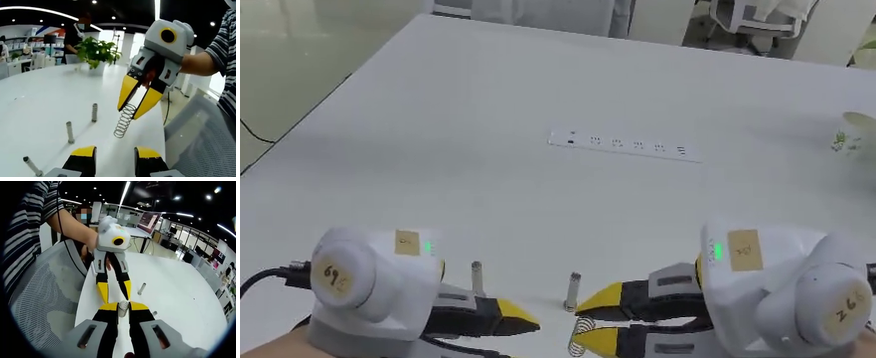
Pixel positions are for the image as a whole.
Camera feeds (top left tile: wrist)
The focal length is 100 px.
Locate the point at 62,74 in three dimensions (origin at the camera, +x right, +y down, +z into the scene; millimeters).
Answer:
(-449, -122, 727)

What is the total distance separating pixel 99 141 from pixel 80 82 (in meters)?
0.47

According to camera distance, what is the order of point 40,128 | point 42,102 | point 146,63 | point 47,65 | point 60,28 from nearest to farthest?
point 146,63 < point 40,128 < point 42,102 < point 47,65 < point 60,28

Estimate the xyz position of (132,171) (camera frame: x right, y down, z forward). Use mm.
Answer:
(28, 158, 145)

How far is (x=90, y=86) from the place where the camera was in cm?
56.0

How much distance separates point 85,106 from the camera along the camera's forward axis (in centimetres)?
35.0

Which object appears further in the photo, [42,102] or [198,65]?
[42,102]

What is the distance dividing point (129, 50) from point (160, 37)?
496.0 centimetres

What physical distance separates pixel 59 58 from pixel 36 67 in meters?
2.62

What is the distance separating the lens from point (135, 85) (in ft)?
0.43

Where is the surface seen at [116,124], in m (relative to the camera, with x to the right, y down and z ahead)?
(-0.006, 0.105, 0.285)

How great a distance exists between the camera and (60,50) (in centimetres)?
419.2

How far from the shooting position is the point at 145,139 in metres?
0.24

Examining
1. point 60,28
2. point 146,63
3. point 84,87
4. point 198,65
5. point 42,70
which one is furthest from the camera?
point 60,28

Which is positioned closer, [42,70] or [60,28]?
[42,70]

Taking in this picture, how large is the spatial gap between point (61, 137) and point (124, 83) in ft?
0.64

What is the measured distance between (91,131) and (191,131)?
0.955 ft

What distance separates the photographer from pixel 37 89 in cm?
41.0

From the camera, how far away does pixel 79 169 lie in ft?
0.18

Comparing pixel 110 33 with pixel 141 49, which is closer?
pixel 141 49

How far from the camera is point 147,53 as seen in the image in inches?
6.64

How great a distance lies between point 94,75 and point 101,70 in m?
0.08

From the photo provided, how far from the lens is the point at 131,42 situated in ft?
15.22
